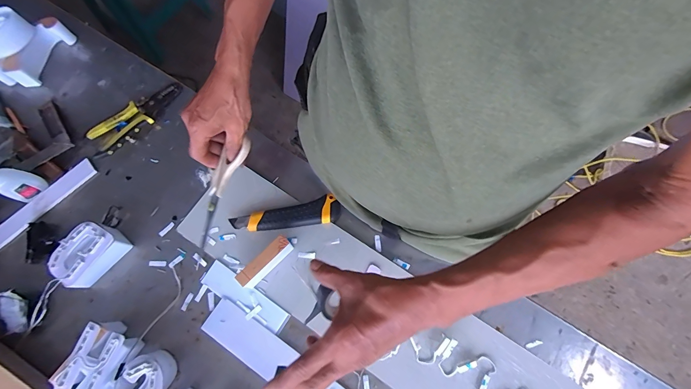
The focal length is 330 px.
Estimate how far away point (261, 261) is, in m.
0.455
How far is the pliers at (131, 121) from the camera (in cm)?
55.8
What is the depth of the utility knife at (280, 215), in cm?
49.7
